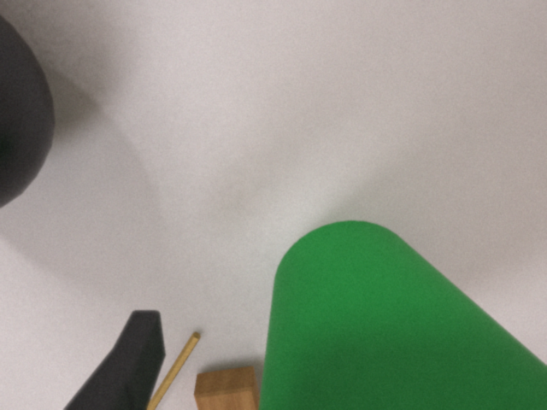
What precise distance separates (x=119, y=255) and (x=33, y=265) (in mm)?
34

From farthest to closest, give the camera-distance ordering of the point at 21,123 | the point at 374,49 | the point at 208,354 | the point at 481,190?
the point at 208,354 > the point at 481,190 > the point at 374,49 > the point at 21,123

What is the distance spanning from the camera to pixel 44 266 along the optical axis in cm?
16.0

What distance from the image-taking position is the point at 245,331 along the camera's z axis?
6.98 inches

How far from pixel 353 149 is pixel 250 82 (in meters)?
0.04

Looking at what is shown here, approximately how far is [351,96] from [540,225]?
98 millimetres

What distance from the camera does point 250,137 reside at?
143mm

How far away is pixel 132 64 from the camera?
13.2cm

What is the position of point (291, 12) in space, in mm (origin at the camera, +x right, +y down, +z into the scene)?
(6, -62, 128)

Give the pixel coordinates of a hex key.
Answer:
(173, 371)

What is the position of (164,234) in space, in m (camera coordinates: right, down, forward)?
(-0.043, 0.012, 0.157)

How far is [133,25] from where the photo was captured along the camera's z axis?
0.417 feet

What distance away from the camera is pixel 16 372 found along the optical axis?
0.590 ft

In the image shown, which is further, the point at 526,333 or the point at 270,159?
the point at 526,333

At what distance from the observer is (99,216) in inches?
5.99

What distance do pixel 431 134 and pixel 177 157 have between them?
0.09m

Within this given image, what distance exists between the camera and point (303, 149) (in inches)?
5.75

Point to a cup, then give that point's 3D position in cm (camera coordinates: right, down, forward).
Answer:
(385, 333), at (2.5, 2.8, 8.7)

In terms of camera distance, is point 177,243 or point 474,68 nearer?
point 474,68
